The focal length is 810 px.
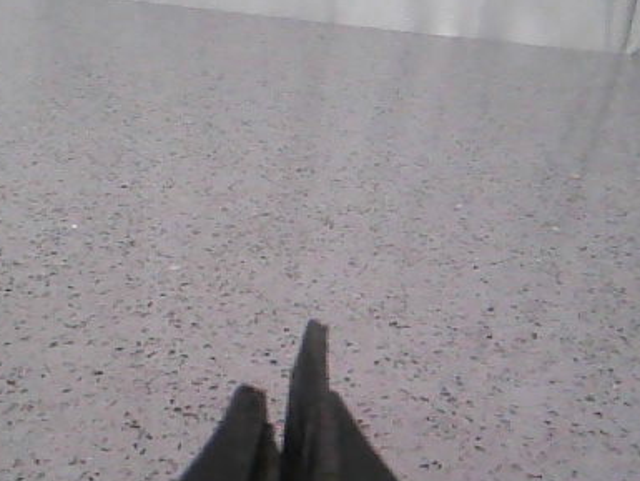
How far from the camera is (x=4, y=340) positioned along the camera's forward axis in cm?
25.3

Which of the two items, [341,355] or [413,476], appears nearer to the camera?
[413,476]

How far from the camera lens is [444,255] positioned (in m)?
0.34

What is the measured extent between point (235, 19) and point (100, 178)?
39.0 centimetres

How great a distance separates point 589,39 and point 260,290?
55.4 centimetres

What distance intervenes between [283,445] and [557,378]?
164 millimetres

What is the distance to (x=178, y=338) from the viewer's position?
0.26 m

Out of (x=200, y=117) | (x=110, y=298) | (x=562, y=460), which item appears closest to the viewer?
(x=562, y=460)

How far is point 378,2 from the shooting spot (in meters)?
0.74

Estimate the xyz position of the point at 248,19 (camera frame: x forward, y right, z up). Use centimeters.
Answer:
(73.3, -6.4, 19.7)

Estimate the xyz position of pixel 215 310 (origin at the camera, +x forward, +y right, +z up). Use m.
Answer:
(0.282, -0.036, -0.024)

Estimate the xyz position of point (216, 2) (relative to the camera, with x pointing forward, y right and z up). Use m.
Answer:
(0.743, -0.093, 0.215)

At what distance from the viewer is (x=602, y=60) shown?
714 mm

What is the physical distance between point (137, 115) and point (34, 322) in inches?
8.66

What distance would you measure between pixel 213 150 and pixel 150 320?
0.17 m

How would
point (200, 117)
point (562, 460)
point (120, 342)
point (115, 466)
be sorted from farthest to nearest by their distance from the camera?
point (200, 117) > point (120, 342) > point (562, 460) > point (115, 466)

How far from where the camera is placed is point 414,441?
0.755 ft

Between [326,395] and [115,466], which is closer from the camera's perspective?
[326,395]

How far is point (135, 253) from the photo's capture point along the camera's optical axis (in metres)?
0.31

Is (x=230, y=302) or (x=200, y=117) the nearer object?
(x=230, y=302)

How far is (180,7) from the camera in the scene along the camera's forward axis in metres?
0.75

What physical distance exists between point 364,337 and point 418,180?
0.506ft

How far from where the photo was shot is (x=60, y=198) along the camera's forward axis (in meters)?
0.35
